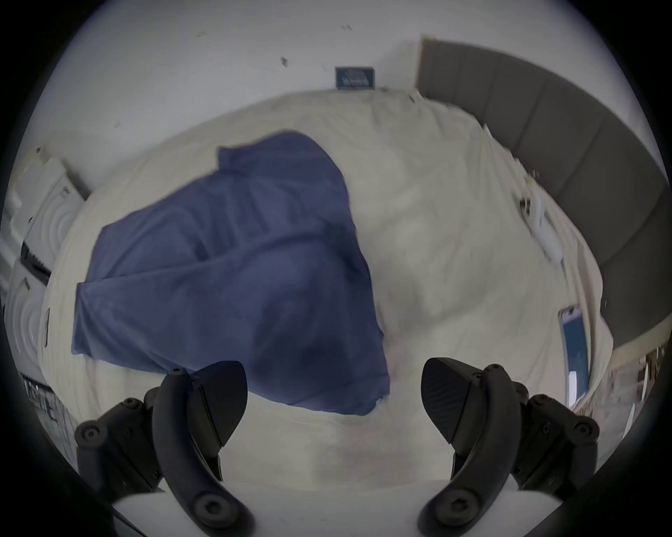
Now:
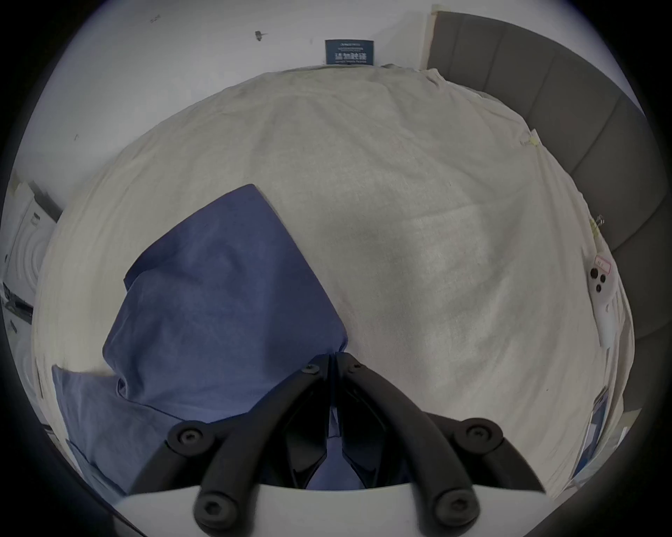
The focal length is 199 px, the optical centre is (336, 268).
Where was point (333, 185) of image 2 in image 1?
[328, 155]
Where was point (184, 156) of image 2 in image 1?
[238, 143]
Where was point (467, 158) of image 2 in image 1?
[410, 143]
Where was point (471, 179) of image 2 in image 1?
[408, 152]
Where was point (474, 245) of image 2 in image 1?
[399, 177]
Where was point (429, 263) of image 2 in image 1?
[371, 181]
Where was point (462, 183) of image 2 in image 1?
[400, 154]
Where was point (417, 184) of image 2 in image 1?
[371, 154]
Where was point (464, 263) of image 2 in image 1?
[391, 183]
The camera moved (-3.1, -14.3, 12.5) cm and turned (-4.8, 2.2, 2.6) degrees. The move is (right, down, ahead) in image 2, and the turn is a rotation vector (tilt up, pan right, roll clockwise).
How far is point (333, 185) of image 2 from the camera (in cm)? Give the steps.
Match in image 1: (328, 155)
Lens distortion: too large to triangulate
Depth ≈ 15.6 cm
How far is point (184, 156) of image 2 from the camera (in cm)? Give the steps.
Match in image 1: (238, 143)
Lens distortion: too large to triangulate
Depth ≈ 20.4 cm
